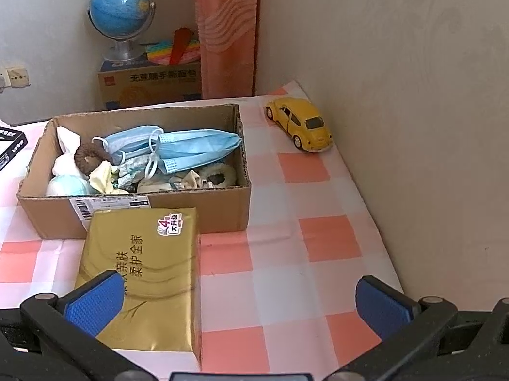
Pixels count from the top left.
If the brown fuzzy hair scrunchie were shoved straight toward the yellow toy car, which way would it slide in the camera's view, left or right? right
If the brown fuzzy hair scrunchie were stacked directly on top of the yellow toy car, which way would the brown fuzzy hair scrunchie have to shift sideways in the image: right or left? right
